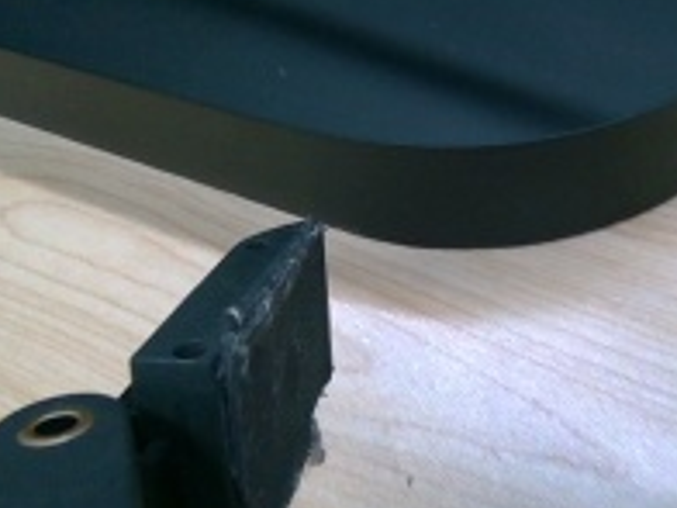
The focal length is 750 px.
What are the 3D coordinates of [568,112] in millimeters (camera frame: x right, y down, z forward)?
(55, -34, 173)

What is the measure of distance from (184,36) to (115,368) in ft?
0.357

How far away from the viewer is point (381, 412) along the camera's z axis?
0.453 feet

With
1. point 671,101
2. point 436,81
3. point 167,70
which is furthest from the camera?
point 167,70

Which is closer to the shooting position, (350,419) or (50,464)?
(50,464)

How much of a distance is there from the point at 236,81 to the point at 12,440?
0.152 meters

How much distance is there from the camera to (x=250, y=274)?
88mm

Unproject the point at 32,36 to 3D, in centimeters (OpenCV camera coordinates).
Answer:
(-8.9, -6.5, 24.5)

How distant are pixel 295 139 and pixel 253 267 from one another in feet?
0.212

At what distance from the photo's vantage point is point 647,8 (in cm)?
19.2

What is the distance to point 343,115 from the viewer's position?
190mm

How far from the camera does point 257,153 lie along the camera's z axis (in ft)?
0.532

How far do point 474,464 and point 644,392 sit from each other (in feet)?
0.108

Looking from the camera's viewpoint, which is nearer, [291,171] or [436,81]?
[291,171]

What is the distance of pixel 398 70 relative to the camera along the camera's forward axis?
196mm

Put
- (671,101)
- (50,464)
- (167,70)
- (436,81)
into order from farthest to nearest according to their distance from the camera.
1. (167,70)
2. (436,81)
3. (671,101)
4. (50,464)

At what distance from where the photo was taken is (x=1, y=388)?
16.3cm

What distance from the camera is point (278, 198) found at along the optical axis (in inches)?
6.81

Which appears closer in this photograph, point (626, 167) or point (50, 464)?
point (50, 464)

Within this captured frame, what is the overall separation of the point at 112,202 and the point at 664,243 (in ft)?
0.419

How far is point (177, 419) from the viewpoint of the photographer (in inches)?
2.87

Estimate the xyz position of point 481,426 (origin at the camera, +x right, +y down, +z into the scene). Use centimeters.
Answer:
(2.6, 3.1, 13.1)

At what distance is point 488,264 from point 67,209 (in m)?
0.102
